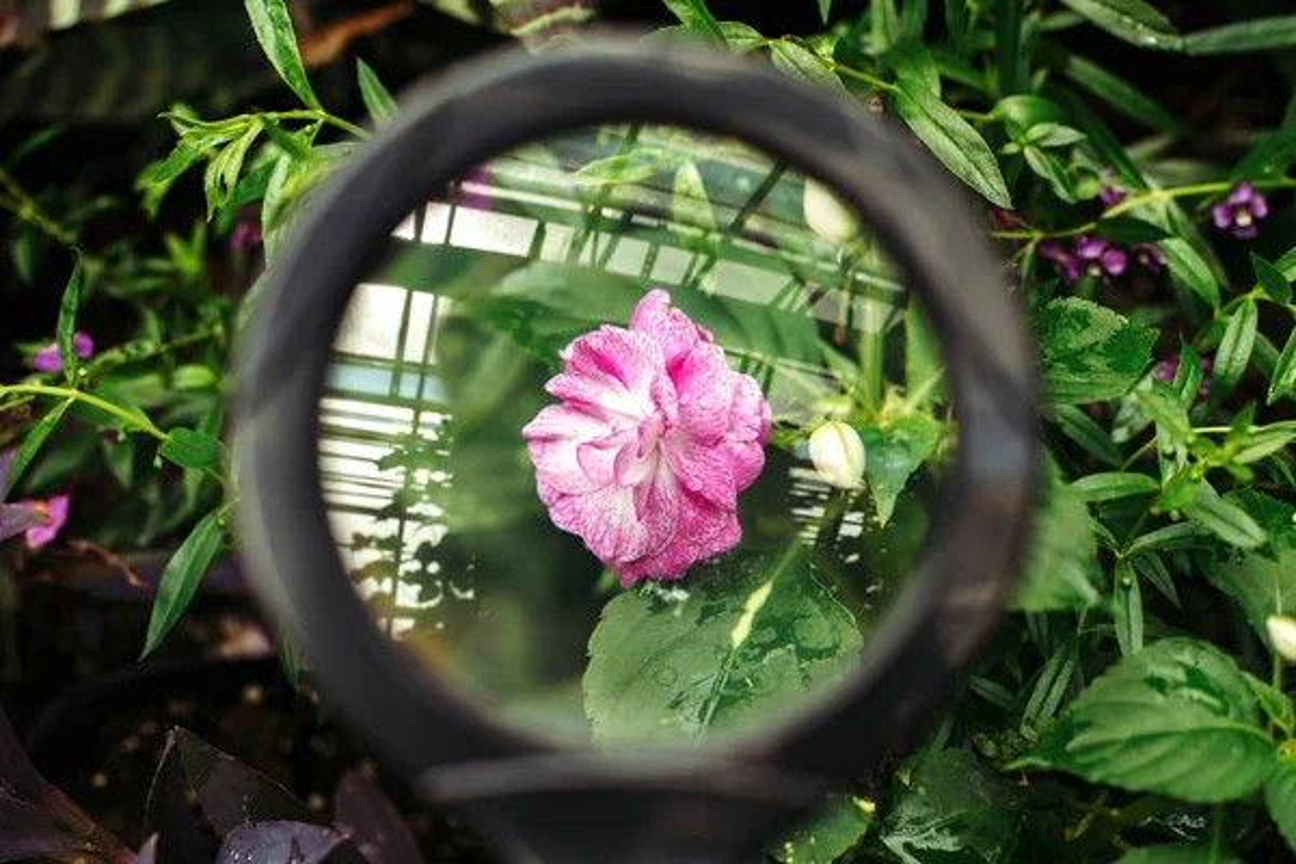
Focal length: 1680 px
Comparing the green leaf located at (718,649) and the surface at (422,145), the smaller distance from the camera belongs to the surface at (422,145).
The distance from the camera to the round lens rim is 18.5 cm.
Along the camera's viewing axis, the pink flower located at (649,443) is 25.3 cm out.
The actual distance between the green leaf located at (718,649) and the round lens rim located at (703,106) is close to 11.3 cm.
The segment joining the surface at (422,145) and the pink flower located at (649,443) has a length of 7.9 cm.
Looking through the camera, the surface at (681,538) is about 25.9 cm away.
